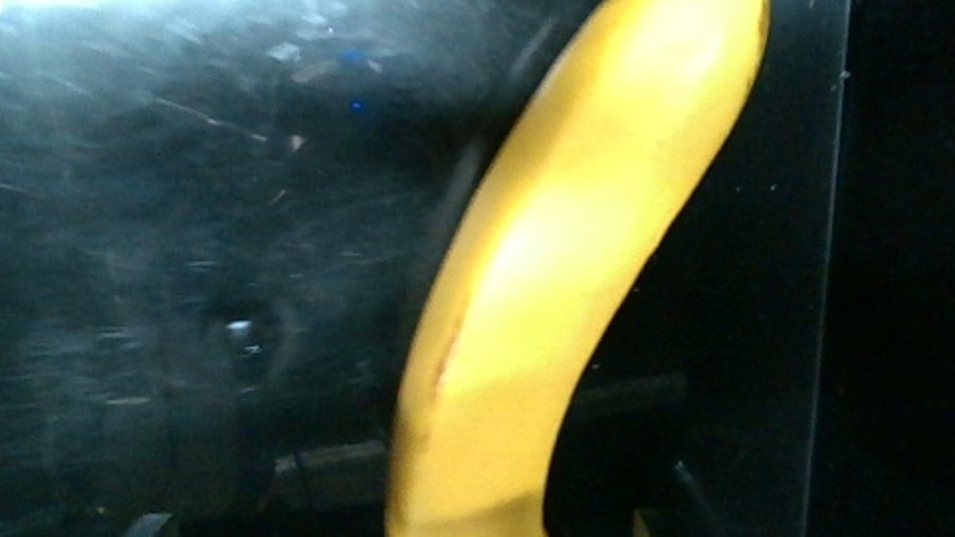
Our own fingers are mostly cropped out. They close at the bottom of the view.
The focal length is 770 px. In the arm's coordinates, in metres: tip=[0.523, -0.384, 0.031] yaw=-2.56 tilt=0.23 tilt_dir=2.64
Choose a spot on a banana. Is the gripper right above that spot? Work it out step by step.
Banana: pixel (619, 135)
Where the gripper would land: (411, 525)
Gap right in the picture ≈ 0.044 m
Gap up in the picture ≈ 0.081 m
Picture right, in the arm's axes = (cos(yaw), sin(yaw)) = (cos(-2.56), sin(-2.56)) = (-0.836, -0.549)
Picture up, in the arm's axes = (-sin(yaw), cos(yaw)) = (0.549, -0.836)
Move = gap right × picture right + gap up × picture up = 0.044 × (-0.836, -0.549) + 0.081 × (0.549, -0.836) = (0.008, -0.092) m
Target = tip + move = (0.523, -0.384) + (0.008, -0.092) = (0.531, -0.476) m
Length of the move = √(0.008² + (-0.092)²) = 0.092 m
Lined up (within 0.02 m)? 0.092 ≥ 0.02, so no
